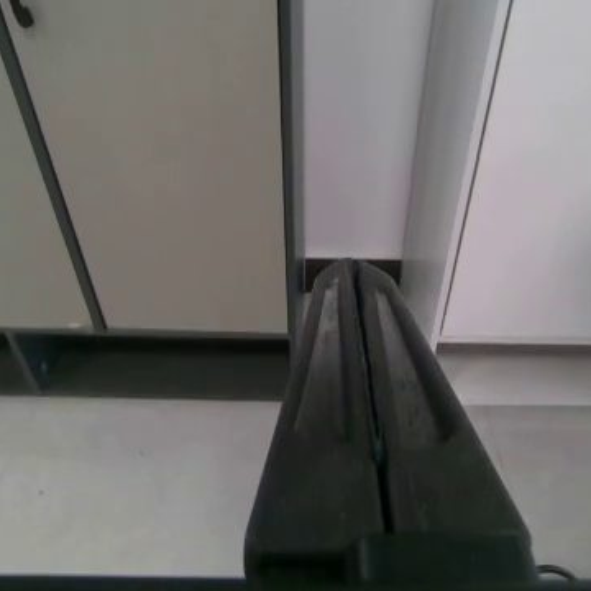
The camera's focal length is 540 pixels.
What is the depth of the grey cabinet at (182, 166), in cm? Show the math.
True size ≈ 19.9 cm
Opposite edges: (55, 170), (282, 163)
Size in pixels = √((282 - 55)² + (170 - 163)²) = 227 px
Depth = focal length × true size / size in pixels = 540 × 19.9 / 227 = 47.3 cm
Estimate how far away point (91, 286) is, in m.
0.547
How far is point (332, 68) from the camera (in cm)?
63.0
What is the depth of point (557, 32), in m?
0.388
